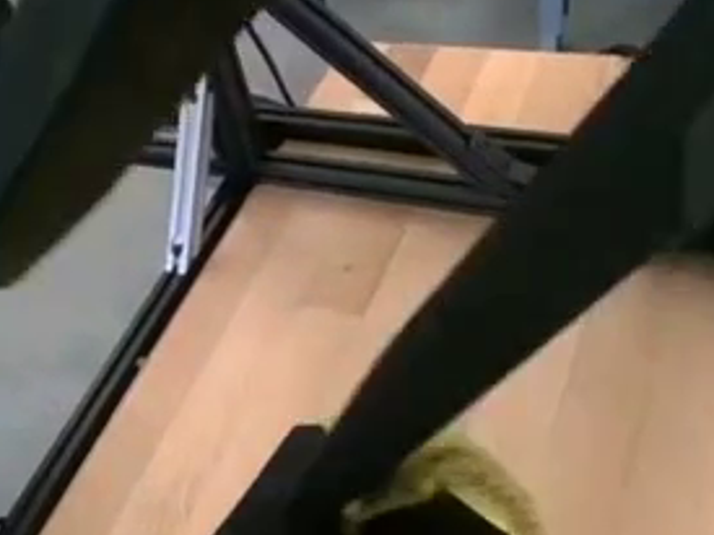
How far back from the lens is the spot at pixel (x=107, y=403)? 59cm.
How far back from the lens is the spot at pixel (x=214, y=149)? 70cm.
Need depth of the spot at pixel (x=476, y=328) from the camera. 7cm.
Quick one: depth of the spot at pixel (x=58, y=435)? 58cm.
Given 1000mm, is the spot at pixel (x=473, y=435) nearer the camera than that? Yes.
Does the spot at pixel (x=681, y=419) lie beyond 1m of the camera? No.
